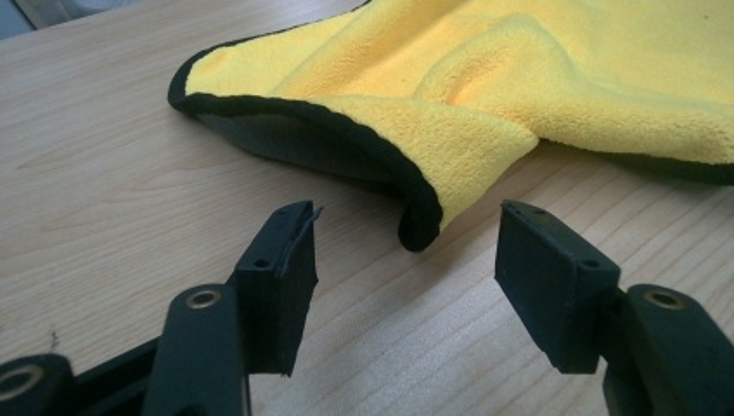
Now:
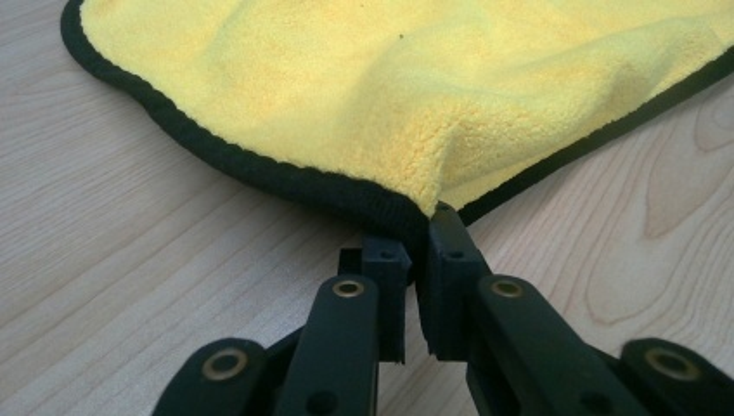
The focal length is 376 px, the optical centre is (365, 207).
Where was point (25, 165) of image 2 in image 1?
[126, 265]
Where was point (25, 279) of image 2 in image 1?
hidden
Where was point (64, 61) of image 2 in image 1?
[178, 159]
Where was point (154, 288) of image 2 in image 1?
out of view
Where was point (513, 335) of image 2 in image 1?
on the gripper
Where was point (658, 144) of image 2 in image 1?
out of view
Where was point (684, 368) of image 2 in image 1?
on the gripper
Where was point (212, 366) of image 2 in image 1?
on the gripper
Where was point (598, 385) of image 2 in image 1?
on the gripper
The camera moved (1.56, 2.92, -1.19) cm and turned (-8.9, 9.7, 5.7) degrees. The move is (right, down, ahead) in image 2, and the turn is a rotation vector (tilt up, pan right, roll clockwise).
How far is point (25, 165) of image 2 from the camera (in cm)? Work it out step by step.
Same point in image 1: (126, 265)
Lens distortion: small
With the camera's turn undone = (126, 265) rotated by (8.9, -9.7, -5.7) degrees = (36, 239)
Disparity in y = 239 − 165 = 74 px
Pixels from centre = 239 − 207 = 32 px
Depth = (focal length × move down − pixels from centre × move ahead) / disparity = (376 × 2.92 − 32 × (-1.19)) / 74 = (1097.92 − (-38.08)) / 74 = 1136 / 74 = 15.4 cm
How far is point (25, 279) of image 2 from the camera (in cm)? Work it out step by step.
Same point in image 1: hidden, so can't triangulate
Depth by eye ≈ 12.6 cm
